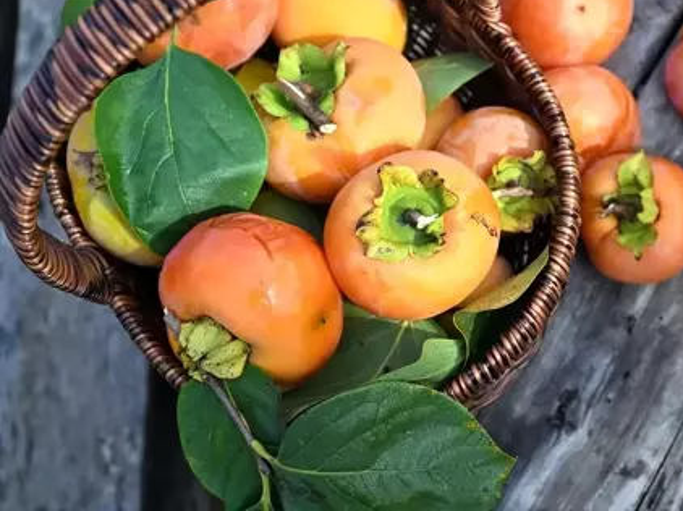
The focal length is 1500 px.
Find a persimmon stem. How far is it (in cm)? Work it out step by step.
Position in the image: (222, 398)
Edge pixels: (165, 309), (269, 472)
Span in the image = √((269 − 165)² + (472 − 309)²) = 193 px
Physical span ≈ 7.1 cm
Depth = focal length × physical span ÷ span in the image = 1500 × 7.1 ÷ 193 = 55.2 cm
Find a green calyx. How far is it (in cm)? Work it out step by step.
Position in the image: (635, 204)
Edge pixels: (635, 154), (635, 257)
Span in the image = 257 − 154 = 103 px
Physical span ≈ 4.6 cm
Depth = focal length × physical span ÷ span in the image = 1500 × 4.6 ÷ 103 = 67.0 cm
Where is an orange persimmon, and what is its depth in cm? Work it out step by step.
Position in the image: (411, 235)
Edge pixels: (335, 280), (489, 191)
Span in the image = √((489 − 335)² + (280 − 191)²) = 178 px
Physical span ≈ 6.8 cm
Depth = focal length × physical span ÷ span in the image = 1500 × 6.8 ÷ 178 = 57.3 cm
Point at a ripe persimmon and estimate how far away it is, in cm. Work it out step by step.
Position in the image: (253, 296)
Edge pixels: (170, 251), (337, 345)
Span in the image = √((337 − 170)² + (345 − 251)²) = 192 px
Physical span ≈ 7.1 cm
Depth = focal length × physical span ÷ span in the image = 1500 × 7.1 ÷ 192 = 55.5 cm
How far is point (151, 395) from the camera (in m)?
0.78
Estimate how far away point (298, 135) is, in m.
0.59
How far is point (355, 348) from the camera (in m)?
0.60
